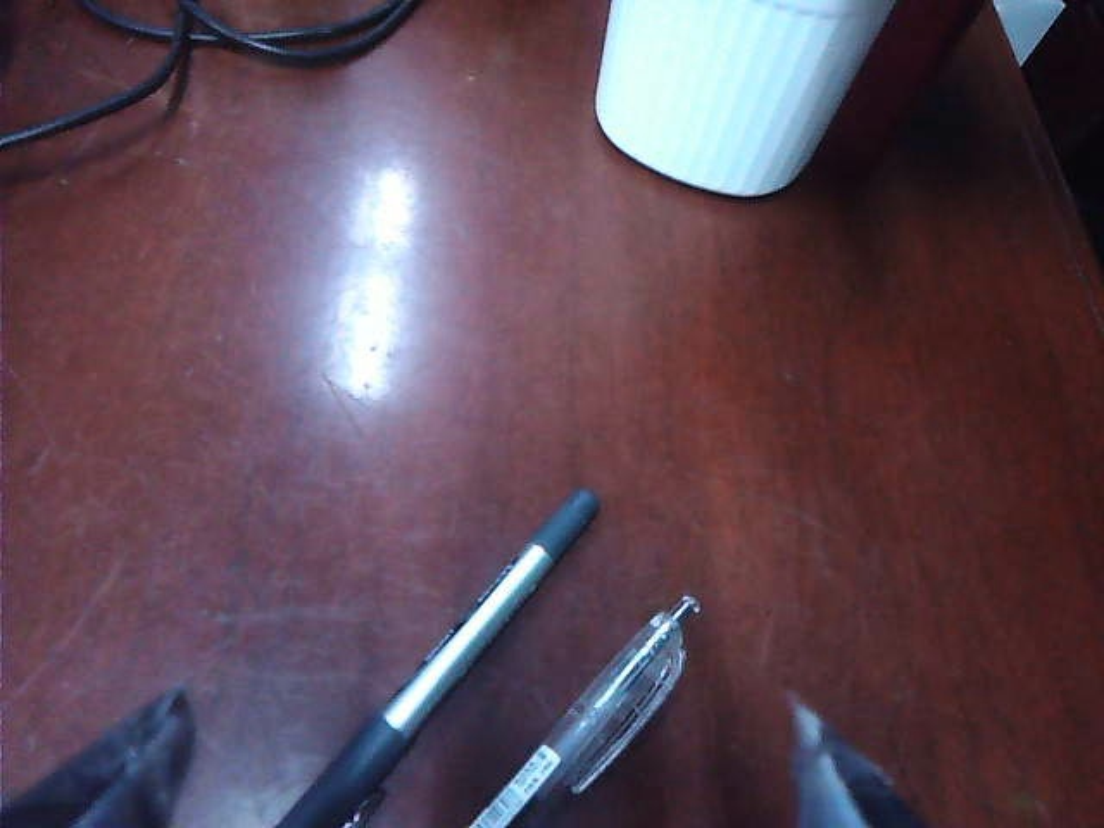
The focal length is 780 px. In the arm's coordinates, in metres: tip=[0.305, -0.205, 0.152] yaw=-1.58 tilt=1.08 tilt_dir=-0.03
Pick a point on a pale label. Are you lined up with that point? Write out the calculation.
Pale label: pixel (520, 787)
Going straight down, the gripper lands at: (501, 824)
Gap right in the picture ≈ 0.004 m
Gap up in the picture ≈ 0.007 m
Picture right, in the arm's axes = (cos(yaw), sin(yaw)) = (cos(-1.58), sin(-1.58)) = (-0.009, -1.000)
Picture up, in the arm's axes = (-sin(yaw), cos(yaw)) = (1.000, -0.009)
Move = gap right × picture right + gap up × picture up = 0.004 × (-0.009, -1.000) + 0.007 × (1.000, -0.009) = (0.007, -0.004) m
Goal = tip + move = (0.305, -0.205) + (0.007, -0.004) = (0.312, -0.209) m
Distance to move = √(0.007² + (-0.004)²) = 0.008 m
Lined up (within 0.02 m)? 0.008 < 0.02, so yes
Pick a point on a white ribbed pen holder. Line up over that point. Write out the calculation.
White ribbed pen holder: pixel (735, 95)
Going straight down, the gripper lands at: (501, 824)
Gap right in the picture ≈ 0.063 m
Gap up in the picture ≈ 0.209 m
Picture right, in the arm's axes = (cos(yaw), sin(yaw)) = (cos(-1.58), sin(-1.58)) = (-0.009, -1.000)
Picture up, in the arm's axes = (-sin(yaw), cos(yaw)) = (1.000, -0.009)
Move = gap right × picture right + gap up × picture up = 0.063 × (-0.009, -1.000) + 0.209 × (1.000, -0.009) = (0.208, -0.065) m
Goal = tip + move = (0.305, -0.205) + (0.208, -0.065) = (0.513, -0.270) m
Distance to move = √(0.208² + (-0.065)²) = 0.218 m
Lined up before moving (within 0.02 m)? 0.218 ≥ 0.02, so no
